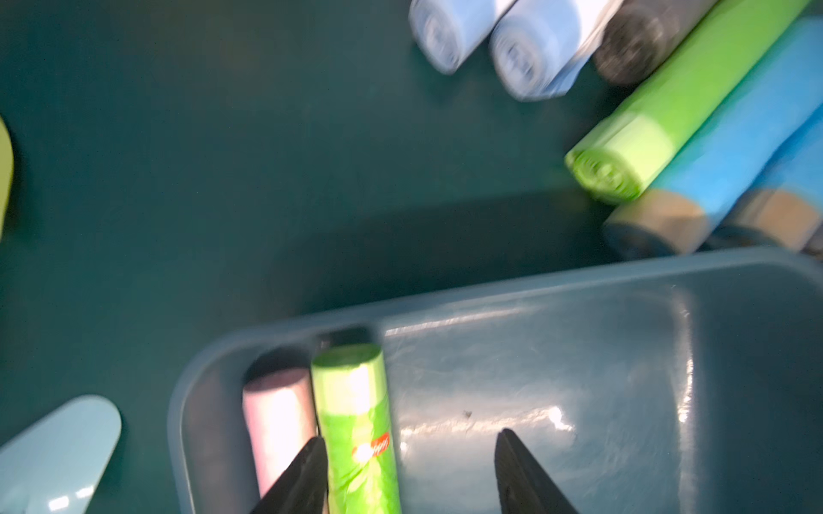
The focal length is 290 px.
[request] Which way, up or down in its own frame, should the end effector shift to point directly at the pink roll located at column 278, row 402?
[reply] down
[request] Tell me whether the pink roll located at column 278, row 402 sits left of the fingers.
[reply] yes
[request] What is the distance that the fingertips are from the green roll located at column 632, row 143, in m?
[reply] 0.197
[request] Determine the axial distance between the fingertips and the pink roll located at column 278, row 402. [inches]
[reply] 2.5
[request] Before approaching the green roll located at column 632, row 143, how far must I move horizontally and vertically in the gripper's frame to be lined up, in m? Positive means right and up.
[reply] 0.135, 0.074
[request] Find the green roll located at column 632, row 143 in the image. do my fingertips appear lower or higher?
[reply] lower
